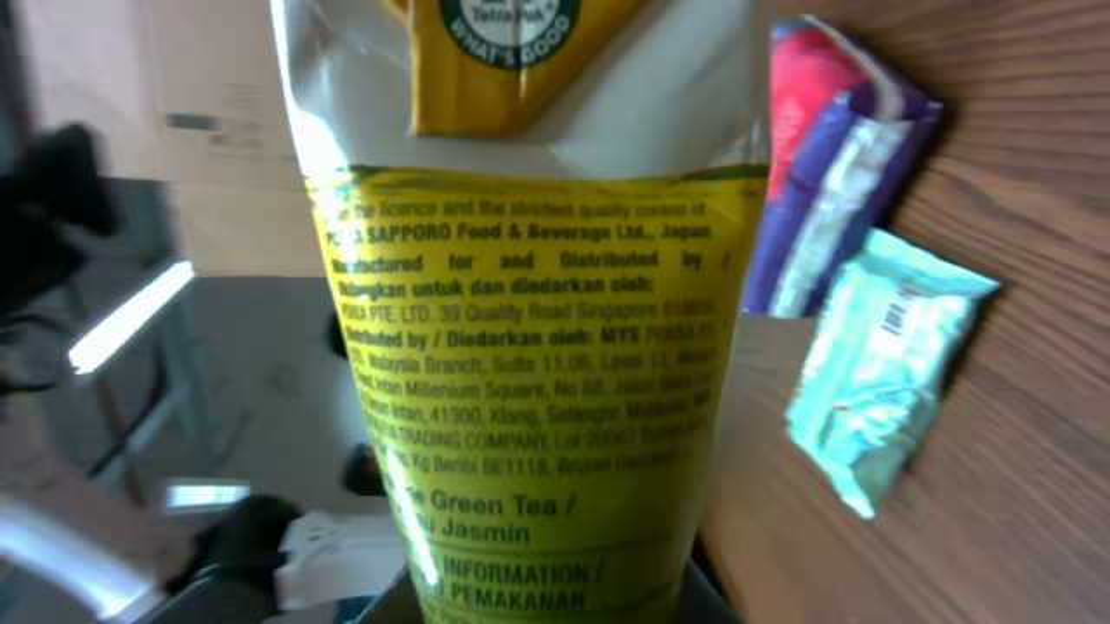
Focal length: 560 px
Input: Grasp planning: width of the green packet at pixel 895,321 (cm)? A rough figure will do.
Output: About 7 centimetres
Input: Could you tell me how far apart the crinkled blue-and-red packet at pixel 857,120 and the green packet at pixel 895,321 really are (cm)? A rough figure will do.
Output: About 9 centimetres
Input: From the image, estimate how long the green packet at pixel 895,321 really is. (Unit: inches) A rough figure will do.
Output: About 5 inches
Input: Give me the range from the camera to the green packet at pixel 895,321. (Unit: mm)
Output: About 256 millimetres
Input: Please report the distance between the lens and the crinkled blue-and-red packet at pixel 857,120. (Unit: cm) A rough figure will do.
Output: About 25 centimetres
